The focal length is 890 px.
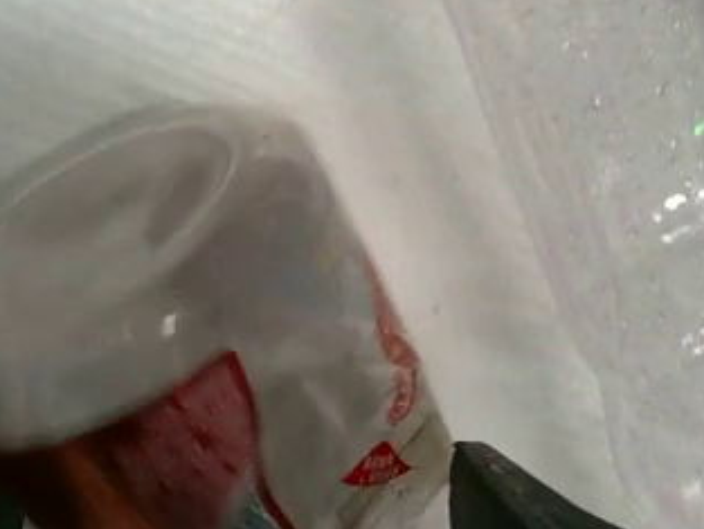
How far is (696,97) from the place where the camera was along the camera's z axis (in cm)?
16.4

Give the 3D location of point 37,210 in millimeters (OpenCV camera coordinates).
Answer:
(-48, -8, 133)

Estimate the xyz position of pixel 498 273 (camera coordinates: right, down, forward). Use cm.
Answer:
(2.6, 0.2, 16.4)

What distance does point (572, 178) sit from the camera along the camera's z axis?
0.16 m

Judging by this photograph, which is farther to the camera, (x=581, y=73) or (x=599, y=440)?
(x=599, y=440)

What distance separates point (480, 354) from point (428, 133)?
4.4 cm

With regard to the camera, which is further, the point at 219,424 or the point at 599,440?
the point at 599,440

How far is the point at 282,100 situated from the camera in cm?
14.2

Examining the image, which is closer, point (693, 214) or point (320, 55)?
point (320, 55)

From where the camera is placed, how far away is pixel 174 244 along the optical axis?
4.98 inches

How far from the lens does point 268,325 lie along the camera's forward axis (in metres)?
0.13

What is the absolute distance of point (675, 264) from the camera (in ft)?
0.57

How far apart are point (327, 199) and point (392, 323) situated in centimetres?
2.5

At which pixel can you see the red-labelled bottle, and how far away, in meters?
(203, 377), 0.120 meters

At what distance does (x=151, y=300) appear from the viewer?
122 millimetres

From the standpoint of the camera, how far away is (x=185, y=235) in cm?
12.7

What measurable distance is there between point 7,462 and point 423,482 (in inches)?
2.83

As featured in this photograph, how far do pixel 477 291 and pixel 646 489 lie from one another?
0.07 metres
